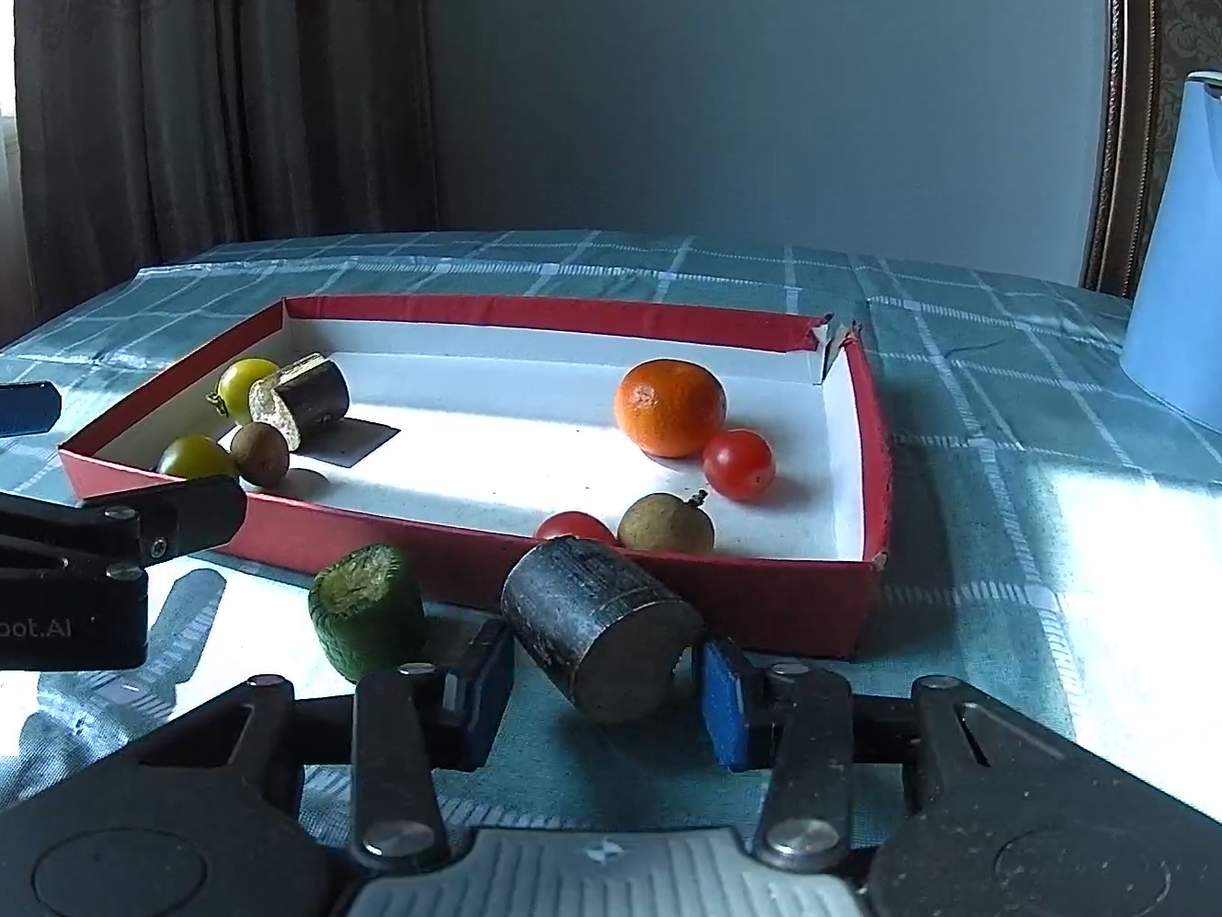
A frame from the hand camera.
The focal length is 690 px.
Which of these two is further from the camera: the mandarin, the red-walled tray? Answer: the red-walled tray
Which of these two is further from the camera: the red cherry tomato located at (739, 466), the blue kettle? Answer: the blue kettle
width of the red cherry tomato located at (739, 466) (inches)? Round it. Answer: ~1 in
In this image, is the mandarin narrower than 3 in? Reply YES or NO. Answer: YES
